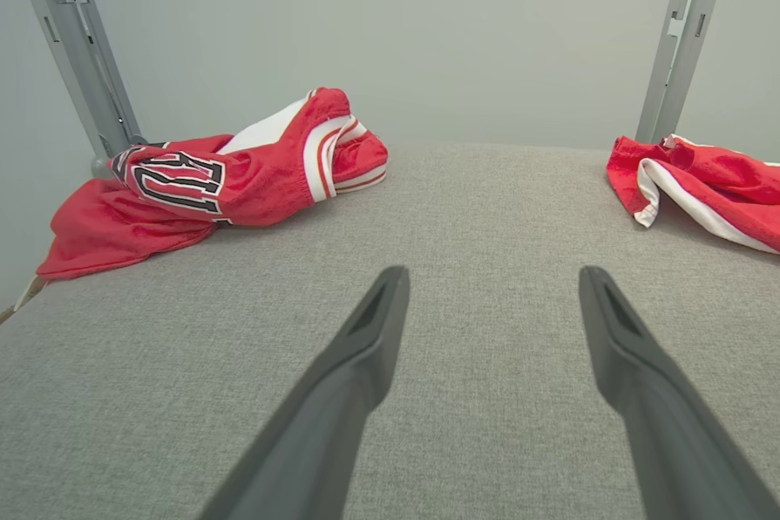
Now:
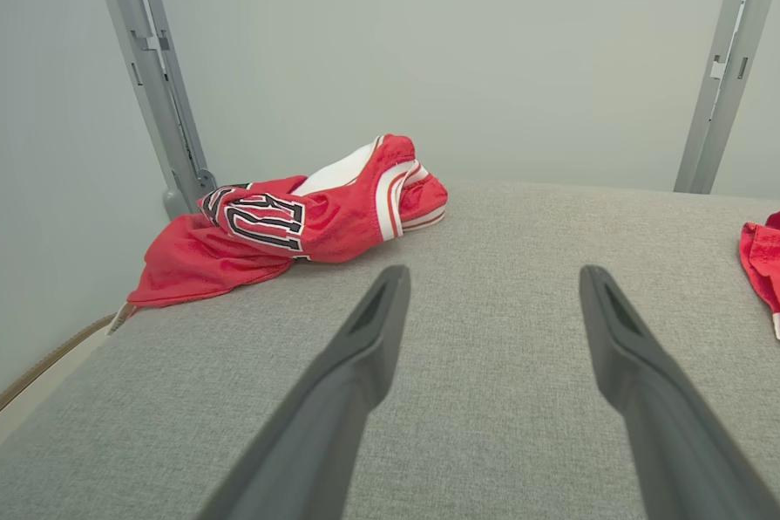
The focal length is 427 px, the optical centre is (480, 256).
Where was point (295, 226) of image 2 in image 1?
[211, 186]
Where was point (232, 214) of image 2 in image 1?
[140, 174]
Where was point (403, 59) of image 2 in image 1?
[348, 13]
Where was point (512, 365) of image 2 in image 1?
[447, 326]
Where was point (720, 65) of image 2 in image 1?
[678, 22]
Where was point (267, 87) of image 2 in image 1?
[202, 44]
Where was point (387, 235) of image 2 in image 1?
[318, 195]
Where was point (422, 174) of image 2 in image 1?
[359, 130]
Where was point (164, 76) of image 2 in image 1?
[87, 37]
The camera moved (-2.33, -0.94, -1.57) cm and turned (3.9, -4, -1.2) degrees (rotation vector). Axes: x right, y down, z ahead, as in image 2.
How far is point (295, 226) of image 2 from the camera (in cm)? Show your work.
Match in image 1: (211, 186)
Lens distortion: small
With the camera's turn undone = (211, 186) rotated by (-3.9, 4, 1.2) degrees = (254, 213)
Shift in x = 254 - 295 = -41 px
Pixels from centre = 254 - 480 = -226 px
Depth = (focal length · move right - pixels from centre · move ahead) / shift = (427 · (-2.33) - (-226) · (-1.57)) / (-41) = (-994.91 - 354.82) / (-41) = -1349.73 / (-41) = 32.9 cm
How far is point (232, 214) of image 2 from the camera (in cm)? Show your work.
Match in image 1: (140, 174)
Lens distortion: too large to triangulate
Depth ≈ 32.1 cm
